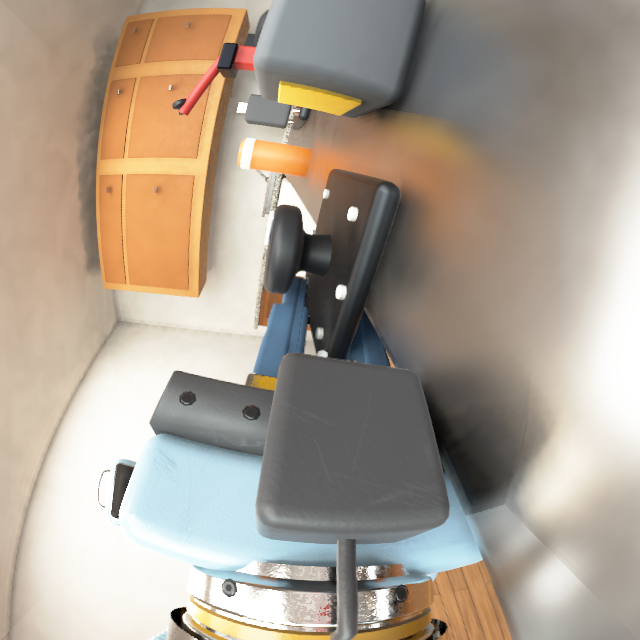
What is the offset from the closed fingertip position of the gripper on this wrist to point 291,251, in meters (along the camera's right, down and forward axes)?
(-0.013, -0.016, -0.059)

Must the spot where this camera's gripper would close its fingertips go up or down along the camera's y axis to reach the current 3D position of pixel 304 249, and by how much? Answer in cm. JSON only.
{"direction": "up", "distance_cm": 1.9}

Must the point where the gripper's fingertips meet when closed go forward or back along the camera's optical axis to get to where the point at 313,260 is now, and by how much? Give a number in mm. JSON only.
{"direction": "back", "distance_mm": 44}

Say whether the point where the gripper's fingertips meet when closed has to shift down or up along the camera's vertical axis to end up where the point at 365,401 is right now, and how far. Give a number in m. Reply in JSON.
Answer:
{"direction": "down", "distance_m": 0.025}

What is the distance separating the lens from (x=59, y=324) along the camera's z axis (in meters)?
1.615

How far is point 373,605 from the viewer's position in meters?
0.028

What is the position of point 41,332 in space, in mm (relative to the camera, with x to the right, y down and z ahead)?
(-2220, 100, 1360)

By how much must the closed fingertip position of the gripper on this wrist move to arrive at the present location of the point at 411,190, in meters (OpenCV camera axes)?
(0.024, -0.028, -0.088)

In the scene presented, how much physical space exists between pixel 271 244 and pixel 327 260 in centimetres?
2.6

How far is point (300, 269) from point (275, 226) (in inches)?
0.94

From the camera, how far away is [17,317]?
106.1 centimetres

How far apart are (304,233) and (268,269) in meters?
0.023

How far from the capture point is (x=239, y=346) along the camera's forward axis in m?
3.103

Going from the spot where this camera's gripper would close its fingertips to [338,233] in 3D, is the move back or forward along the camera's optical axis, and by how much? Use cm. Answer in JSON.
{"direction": "back", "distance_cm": 5.2}

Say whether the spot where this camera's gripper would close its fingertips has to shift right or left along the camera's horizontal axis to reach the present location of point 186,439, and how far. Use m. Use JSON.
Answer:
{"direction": "left", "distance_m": 0.035}

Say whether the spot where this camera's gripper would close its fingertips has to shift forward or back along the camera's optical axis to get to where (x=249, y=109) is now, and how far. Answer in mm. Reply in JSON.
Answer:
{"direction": "forward", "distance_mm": 1346}

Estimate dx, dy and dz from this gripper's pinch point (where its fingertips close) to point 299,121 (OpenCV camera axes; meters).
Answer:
(-0.036, -0.317, 0.208)

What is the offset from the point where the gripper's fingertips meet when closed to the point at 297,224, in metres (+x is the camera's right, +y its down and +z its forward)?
(-0.011, -0.027, -0.058)

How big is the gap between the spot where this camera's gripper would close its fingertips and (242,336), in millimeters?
3264

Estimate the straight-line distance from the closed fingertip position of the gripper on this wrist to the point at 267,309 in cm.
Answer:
222.8
